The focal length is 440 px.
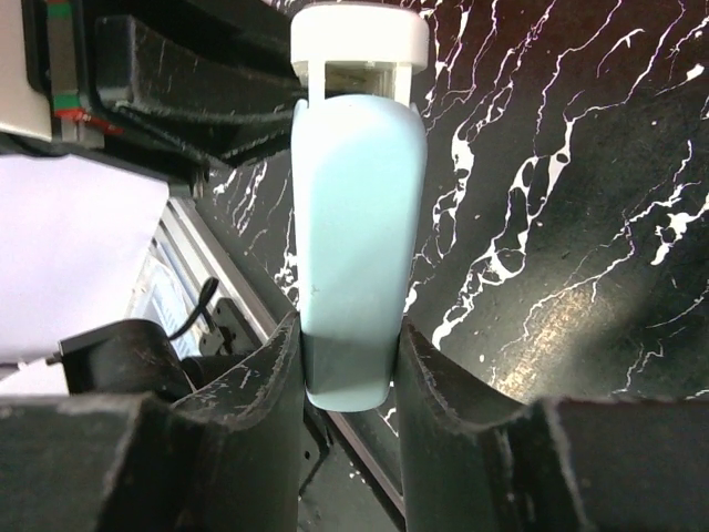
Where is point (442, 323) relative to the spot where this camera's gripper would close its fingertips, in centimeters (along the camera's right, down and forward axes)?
(5.5, 1.4, 12.8)

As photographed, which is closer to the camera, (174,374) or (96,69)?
(96,69)

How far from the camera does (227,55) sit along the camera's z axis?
0.159m

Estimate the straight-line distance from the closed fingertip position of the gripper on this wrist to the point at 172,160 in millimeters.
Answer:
101

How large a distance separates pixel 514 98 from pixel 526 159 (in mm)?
41

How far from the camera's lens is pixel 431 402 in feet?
0.251

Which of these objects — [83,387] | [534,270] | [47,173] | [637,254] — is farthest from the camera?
[47,173]

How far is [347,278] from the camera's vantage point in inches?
4.27

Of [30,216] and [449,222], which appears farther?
[30,216]

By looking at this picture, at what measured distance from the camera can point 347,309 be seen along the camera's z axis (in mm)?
114

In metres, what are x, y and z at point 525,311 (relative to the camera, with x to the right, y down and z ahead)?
(0.093, 0.023, 0.242)

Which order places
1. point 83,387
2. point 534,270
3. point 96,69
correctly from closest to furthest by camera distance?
point 96,69 < point 534,270 < point 83,387

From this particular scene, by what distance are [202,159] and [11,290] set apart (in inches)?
20.22

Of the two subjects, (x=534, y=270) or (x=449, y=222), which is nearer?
(x=534, y=270)

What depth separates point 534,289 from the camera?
240 mm

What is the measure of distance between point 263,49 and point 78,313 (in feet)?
1.906

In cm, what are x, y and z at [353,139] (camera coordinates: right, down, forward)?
(-0.1, -2.7, 9.0)

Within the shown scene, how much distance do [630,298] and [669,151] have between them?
0.237 feet

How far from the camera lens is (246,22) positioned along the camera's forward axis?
147mm

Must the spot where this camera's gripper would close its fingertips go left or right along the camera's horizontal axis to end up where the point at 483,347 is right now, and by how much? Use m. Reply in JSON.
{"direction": "right", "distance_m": 0.075}

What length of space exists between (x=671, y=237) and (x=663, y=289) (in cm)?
2.5

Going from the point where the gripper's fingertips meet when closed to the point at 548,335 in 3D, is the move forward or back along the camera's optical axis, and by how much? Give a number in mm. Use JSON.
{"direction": "forward", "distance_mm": 83}

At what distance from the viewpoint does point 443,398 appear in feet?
0.258

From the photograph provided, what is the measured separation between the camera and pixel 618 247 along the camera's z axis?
214mm

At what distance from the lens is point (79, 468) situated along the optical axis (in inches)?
1.22

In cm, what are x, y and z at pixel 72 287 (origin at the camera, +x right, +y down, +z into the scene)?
(-38.1, 2.2, 57.1)

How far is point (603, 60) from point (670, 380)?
166mm
